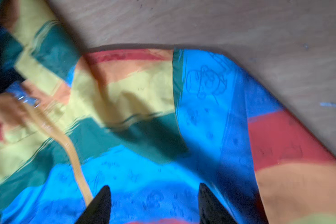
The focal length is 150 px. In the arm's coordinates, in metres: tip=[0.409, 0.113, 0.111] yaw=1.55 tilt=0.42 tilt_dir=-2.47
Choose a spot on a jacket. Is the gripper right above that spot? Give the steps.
Jacket: pixel (129, 136)
Where the gripper would land: (169, 142)
Offset right in the picture ≈ -0.044 m
Offset up in the picture ≈ 0.007 m
Picture right, in the arm's axes = (cos(yaw), sin(yaw)) = (cos(1.55), sin(1.55)) = (0.021, 1.000)
Picture up, in the arm's axes = (-sin(yaw), cos(yaw)) = (-1.000, 0.021)
Move = offset right × picture right + offset up × picture up = -0.044 × (0.021, 1.000) + 0.007 × (-1.000, 0.021) = (-0.008, -0.044) m
Goal = tip + move = (0.409, 0.113) + (-0.008, -0.044) = (0.401, 0.069) m
Length of the move = √((-0.008)² + (-0.044)²) = 0.045 m
Lined up (within 0.02 m)? 0.045 ≥ 0.02, so no
